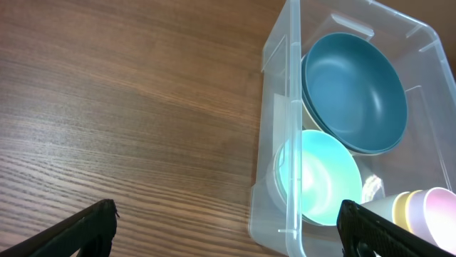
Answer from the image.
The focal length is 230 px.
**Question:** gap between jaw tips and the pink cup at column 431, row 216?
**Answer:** 27.1 centimeters away.

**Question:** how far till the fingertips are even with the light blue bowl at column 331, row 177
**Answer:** Something like 19.7 centimeters.

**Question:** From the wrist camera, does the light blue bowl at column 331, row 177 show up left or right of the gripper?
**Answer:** Going by the photo, right.

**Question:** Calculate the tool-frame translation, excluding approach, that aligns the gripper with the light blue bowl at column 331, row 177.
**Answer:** Go 14.9 centimeters to the right and 13.6 centimeters down.

